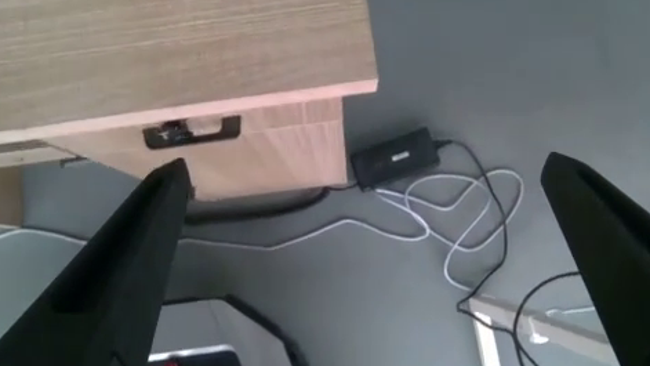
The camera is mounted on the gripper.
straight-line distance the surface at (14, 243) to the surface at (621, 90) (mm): 1584
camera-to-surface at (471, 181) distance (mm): 1102
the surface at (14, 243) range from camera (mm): 1109
